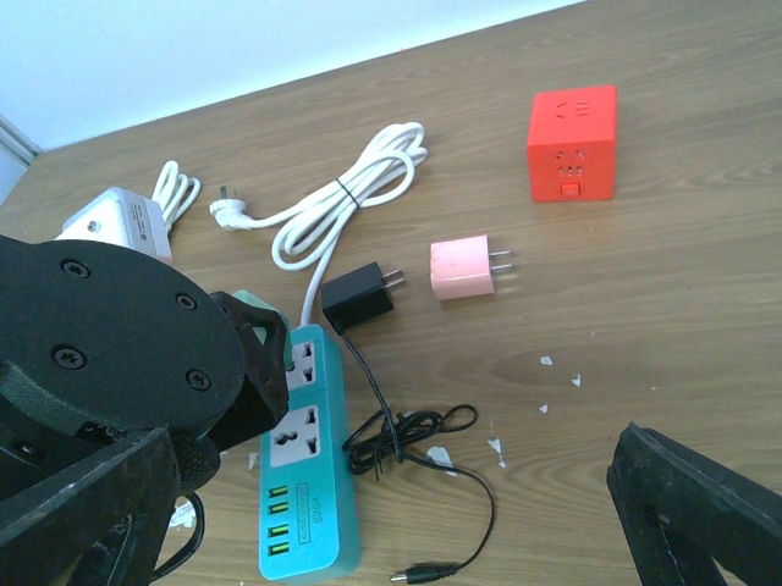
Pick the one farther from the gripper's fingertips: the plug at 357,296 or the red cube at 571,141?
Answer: red cube
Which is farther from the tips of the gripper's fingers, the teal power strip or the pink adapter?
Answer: pink adapter
